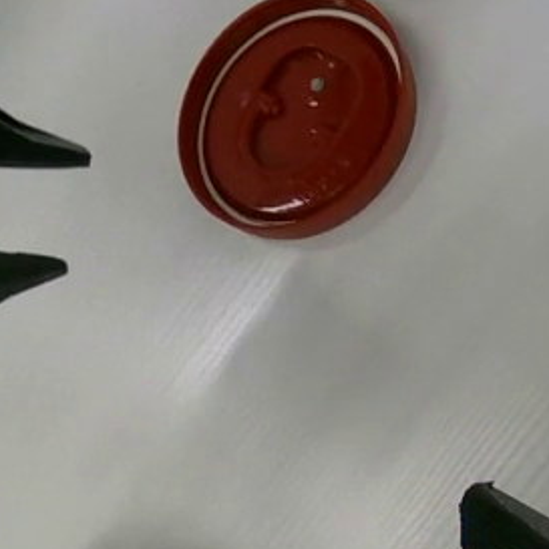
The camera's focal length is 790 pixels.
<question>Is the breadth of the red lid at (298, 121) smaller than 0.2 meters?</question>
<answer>yes</answer>
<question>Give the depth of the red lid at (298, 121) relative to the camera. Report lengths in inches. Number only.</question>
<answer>15</answer>
